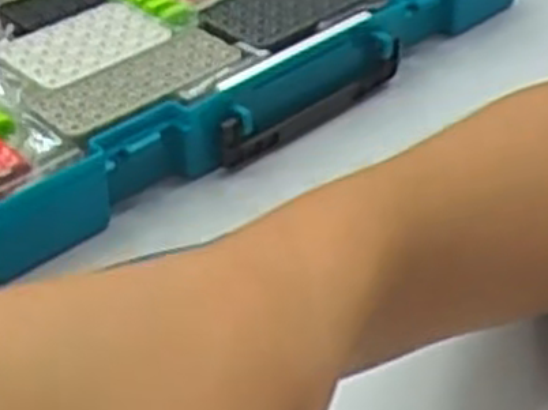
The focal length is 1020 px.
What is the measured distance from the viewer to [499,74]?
1.880 feet

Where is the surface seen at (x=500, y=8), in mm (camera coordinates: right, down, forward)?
(130, -113, 595)

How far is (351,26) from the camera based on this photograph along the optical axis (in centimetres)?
50.5

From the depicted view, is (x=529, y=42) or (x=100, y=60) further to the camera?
(x=529, y=42)

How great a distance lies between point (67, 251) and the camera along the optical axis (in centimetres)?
42.8

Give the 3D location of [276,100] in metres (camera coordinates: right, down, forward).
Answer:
(0.001, -0.049, 0.479)

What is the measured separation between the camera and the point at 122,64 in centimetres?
47.2

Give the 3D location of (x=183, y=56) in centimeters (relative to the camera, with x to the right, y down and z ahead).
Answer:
(-4.3, -7.0, 47.8)

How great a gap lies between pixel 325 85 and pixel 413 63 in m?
0.066

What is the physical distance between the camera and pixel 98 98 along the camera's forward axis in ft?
1.481

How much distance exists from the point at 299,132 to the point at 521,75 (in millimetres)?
161

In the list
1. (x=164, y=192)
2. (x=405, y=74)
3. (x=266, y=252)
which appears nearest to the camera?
(x=266, y=252)

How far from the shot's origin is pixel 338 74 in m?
0.508

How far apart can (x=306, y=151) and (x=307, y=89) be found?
0.030m

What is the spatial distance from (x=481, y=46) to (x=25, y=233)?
0.293m

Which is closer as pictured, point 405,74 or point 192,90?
point 192,90

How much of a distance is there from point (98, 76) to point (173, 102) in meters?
0.043

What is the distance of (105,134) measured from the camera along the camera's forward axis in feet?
1.398

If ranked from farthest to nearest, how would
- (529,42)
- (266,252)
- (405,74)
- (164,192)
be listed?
(529,42) > (405,74) > (164,192) > (266,252)

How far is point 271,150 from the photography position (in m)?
0.480

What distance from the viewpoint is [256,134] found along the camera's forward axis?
0.470 m

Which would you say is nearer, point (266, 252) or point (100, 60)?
point (266, 252)

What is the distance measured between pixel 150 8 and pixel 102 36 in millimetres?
49
